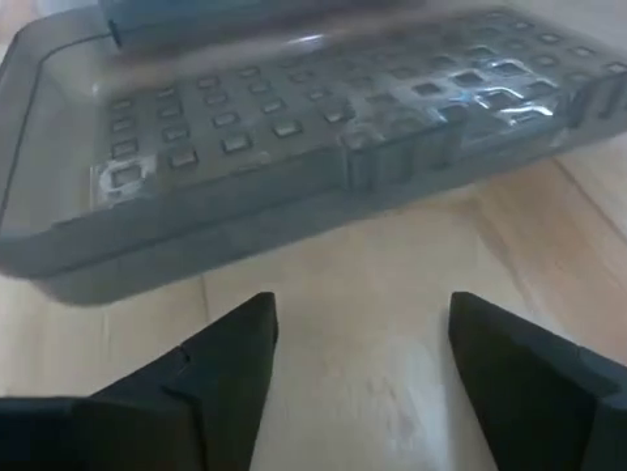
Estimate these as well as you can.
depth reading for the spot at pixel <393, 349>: 10.3 cm
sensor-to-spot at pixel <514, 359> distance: 7.6 cm
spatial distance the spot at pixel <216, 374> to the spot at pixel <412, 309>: 5.9 cm
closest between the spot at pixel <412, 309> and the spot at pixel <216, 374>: The spot at pixel <216, 374>
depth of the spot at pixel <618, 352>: 9.7 cm
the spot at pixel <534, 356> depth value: 7.1 cm
